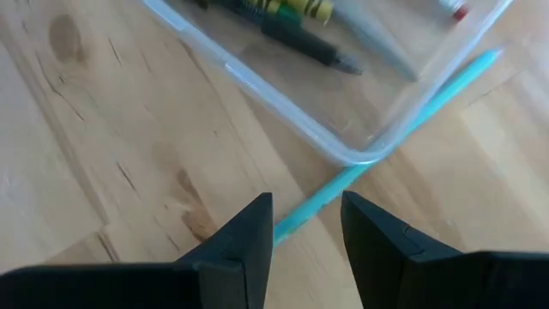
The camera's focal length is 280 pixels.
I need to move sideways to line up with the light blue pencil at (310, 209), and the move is 4 millimeters to the right.
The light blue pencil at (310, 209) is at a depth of 135 millimeters.
